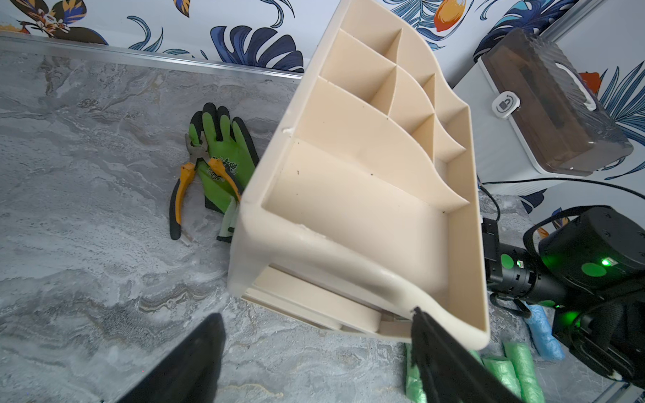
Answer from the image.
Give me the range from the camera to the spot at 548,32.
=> roughly 61.3 centimetres
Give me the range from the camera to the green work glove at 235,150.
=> roughly 39.0 centimetres
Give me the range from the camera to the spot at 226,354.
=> roughly 30.0 centimetres
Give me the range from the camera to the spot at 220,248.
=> roughly 34.2 centimetres
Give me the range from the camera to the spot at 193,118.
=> roughly 38.9 centimetres
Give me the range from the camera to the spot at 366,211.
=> roughly 17.2 centimetres
